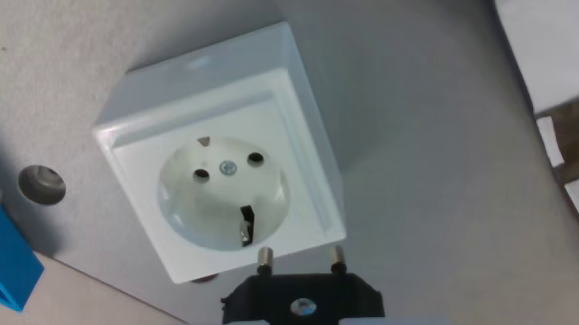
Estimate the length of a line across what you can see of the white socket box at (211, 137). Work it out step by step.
True size: about 7.3 cm
Endpoints: (184, 55), (252, 262)
Size in the image = sqrt((252 - 184)^2 + (262 - 55)^2) = 218 px
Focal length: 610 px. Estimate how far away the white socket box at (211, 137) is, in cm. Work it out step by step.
Distance = focal length * true size / size in the image = 610 * 7.3 / 218 = 20.4 cm
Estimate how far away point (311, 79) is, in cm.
21.8
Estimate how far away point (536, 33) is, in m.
0.196
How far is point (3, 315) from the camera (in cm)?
27.2
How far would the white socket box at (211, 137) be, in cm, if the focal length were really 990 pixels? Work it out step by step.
Distance = focal length * true size / size in the image = 990 * 7.3 / 218 = 33.2 cm
